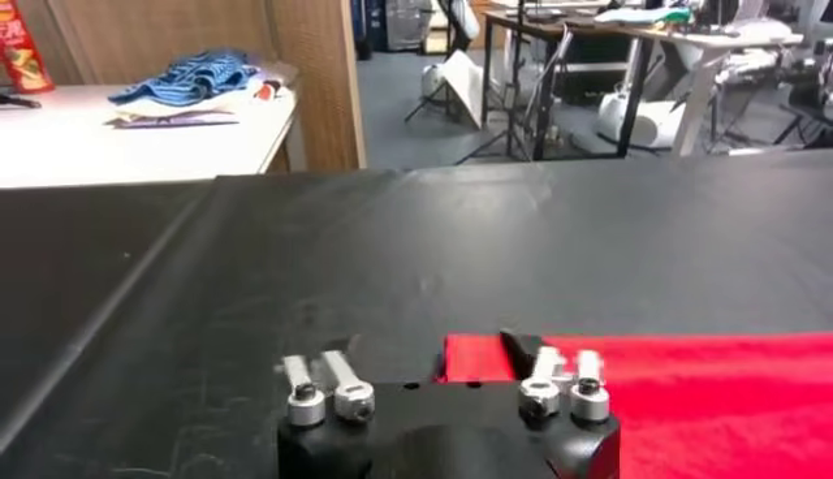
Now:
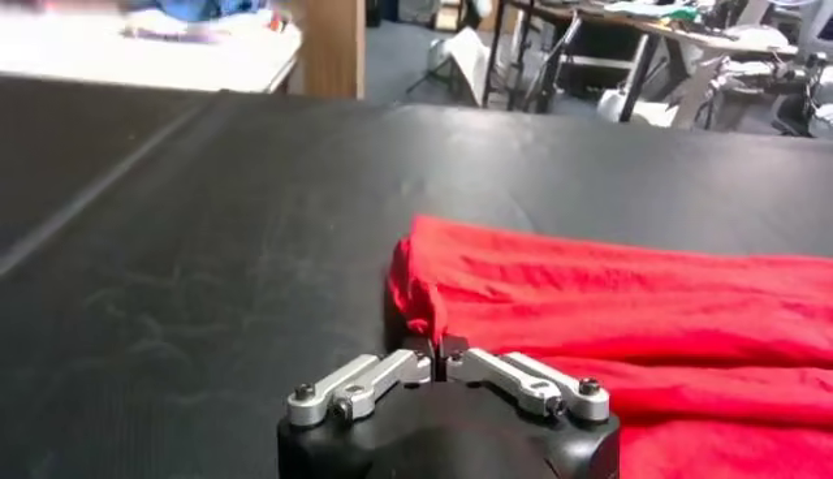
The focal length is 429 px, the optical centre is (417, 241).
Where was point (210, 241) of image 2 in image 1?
[212, 396]
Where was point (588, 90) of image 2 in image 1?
[587, 96]
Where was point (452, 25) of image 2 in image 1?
[442, 48]
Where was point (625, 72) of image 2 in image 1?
[621, 73]
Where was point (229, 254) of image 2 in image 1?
[235, 413]
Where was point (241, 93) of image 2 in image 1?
[235, 176]
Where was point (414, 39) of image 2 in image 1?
[406, 67]
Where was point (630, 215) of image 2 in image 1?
[678, 285]
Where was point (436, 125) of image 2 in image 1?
[446, 193]
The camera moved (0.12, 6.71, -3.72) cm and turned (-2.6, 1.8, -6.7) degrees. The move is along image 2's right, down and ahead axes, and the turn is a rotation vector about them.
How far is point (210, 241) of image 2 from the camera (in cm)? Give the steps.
In image 1: (212, 396)
Lens distortion: small
With the camera's turn undone = (212, 396) rotated by (2.6, -1.8, 6.7) degrees = (183, 351)
Parallax in y = 351 - 241 = 110 px
Pixels from centre = 351 - 241 = 110 px
Depth = (focal length * move down - pixels from centre * move ahead) / parallax = (429 * 6.71 - 110 * (-3.72)) / 110 = (2878.59 - (-409.2)) / 110 = 3287.79 / 110 = 29.9 cm
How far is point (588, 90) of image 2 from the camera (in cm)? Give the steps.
In image 1: (587, 96)
Lens distortion: small
With the camera's turn undone = (587, 96) rotated by (2.6, -1.8, 6.7) degrees = (591, 96)
Parallax in y = 96 - 90 = 6 px, too small to triangulate
Depth by eye ≈ 373.6 cm
